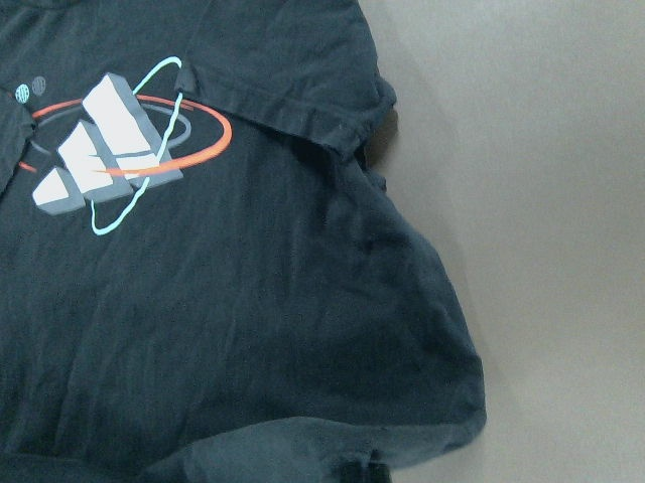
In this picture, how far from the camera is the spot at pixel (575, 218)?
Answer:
30.0 centimetres
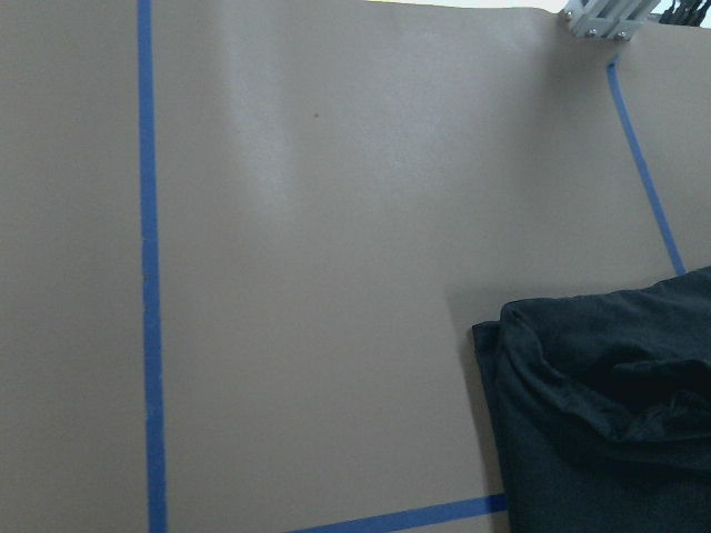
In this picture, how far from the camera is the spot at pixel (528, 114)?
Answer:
43.6 centimetres
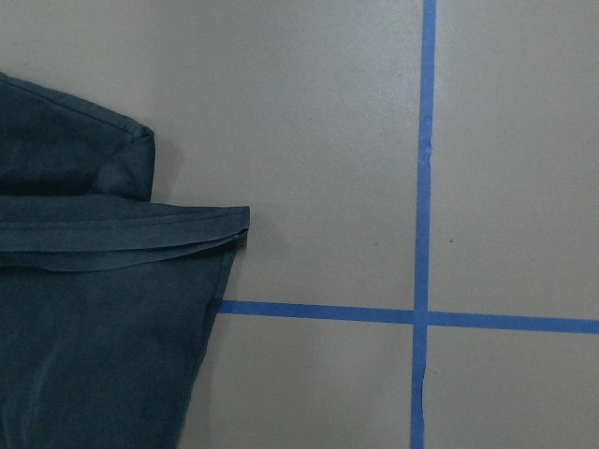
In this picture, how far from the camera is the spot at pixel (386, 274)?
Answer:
31.9 centimetres
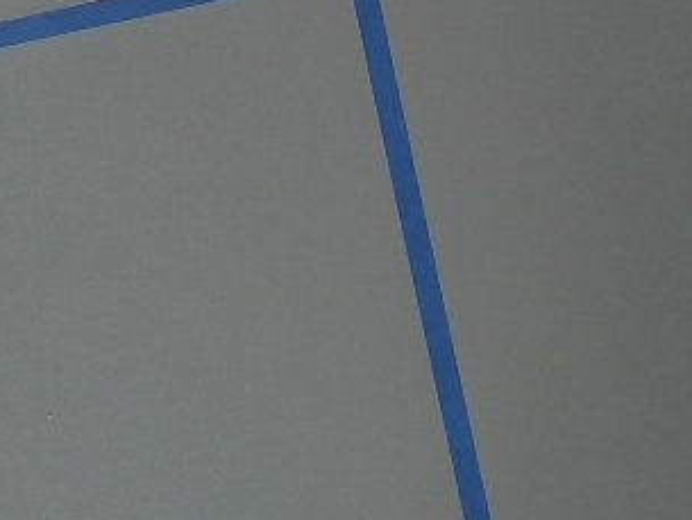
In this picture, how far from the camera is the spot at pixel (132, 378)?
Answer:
42.9 centimetres
